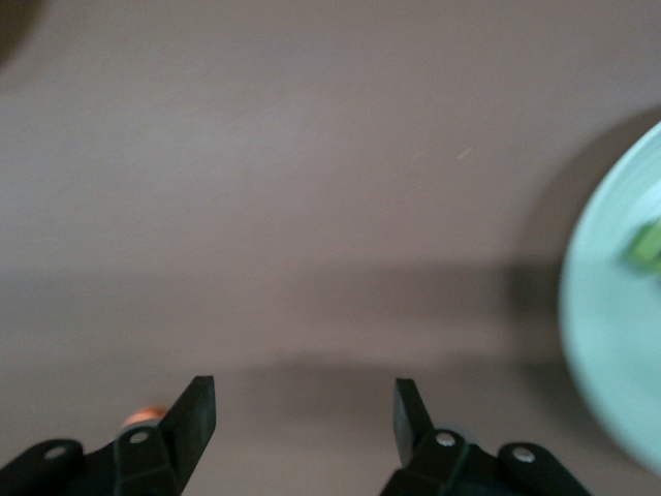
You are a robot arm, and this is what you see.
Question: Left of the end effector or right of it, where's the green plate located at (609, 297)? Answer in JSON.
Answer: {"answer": "right"}

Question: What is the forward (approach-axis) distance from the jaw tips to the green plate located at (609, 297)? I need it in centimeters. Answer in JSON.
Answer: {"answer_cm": 4.1}

